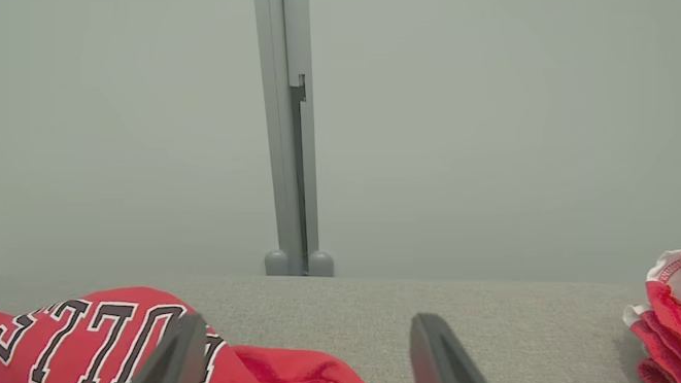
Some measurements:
Camera distance of the surface at (206,248)? Round it.
83 cm.
What's the depth to the surface at (212,154)? Round it.
77 cm.
As seen in the photo, which lies farther from the camera: the surface at (39,294) or the surface at (123,119)?
The surface at (123,119).
In this picture, how far from the camera is the surface at (515,104)? Round it.
71 cm.
Depth of the surface at (178,221) from the viewer? Round it.
81 cm.
